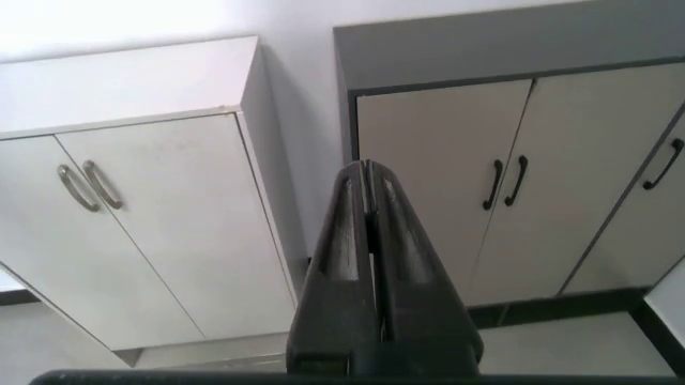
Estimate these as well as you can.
pixel (406, 176) or pixel (485, 316) farther away	pixel (485, 316)
